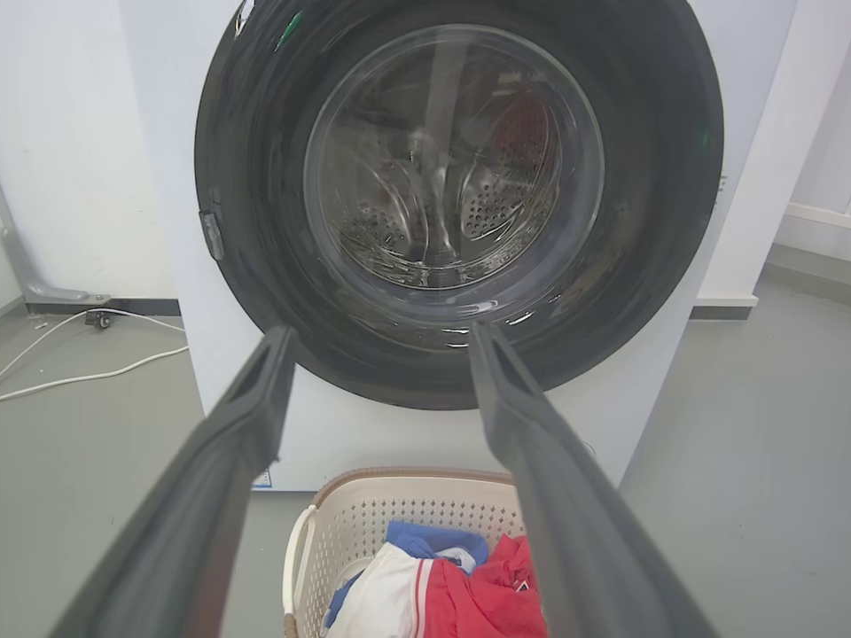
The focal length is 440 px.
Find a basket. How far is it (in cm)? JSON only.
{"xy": [450, 499], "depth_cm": 55.6}
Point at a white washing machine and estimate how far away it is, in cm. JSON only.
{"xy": [434, 162], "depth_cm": 47.4}
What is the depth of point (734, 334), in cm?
113.7
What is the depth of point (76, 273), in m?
1.112
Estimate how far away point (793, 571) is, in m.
0.580
